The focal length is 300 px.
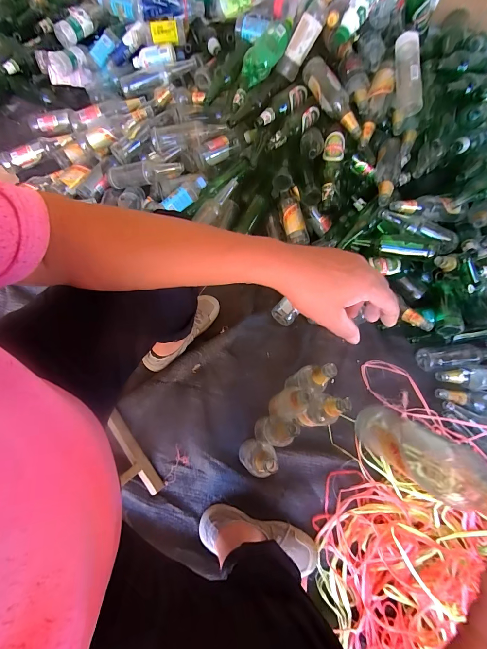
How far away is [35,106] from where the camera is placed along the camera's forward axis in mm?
1068

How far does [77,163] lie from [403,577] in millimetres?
1438

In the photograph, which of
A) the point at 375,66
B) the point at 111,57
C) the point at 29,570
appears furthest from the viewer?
the point at 111,57

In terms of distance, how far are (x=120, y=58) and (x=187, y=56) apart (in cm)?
22.9

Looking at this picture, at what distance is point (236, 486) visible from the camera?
2.457 feet

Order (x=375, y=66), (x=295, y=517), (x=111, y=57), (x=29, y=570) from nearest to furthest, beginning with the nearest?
(x=29, y=570) → (x=295, y=517) → (x=375, y=66) → (x=111, y=57)

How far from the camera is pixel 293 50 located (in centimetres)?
84.1

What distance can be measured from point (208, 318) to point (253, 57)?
774 millimetres

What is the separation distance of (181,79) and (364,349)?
3.504 ft

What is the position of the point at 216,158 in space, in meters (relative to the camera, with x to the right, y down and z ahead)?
(-0.090, -0.532, 0.923)

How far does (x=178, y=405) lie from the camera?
77.8cm

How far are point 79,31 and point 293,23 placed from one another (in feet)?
2.348

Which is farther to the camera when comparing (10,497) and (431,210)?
(431,210)

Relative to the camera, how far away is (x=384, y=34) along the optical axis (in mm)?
895

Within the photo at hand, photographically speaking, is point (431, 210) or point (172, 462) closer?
point (172, 462)

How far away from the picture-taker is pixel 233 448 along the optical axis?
29.82 inches

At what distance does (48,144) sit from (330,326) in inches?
45.29

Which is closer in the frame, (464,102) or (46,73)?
(464,102)

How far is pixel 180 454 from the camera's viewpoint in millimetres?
755

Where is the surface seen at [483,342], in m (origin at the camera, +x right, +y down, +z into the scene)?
(0.712, 0.052, 0.914)

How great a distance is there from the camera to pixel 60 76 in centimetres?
95.5

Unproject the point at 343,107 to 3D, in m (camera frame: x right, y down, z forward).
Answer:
(0.286, -0.624, 0.834)

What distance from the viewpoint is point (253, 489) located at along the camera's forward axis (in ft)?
2.457
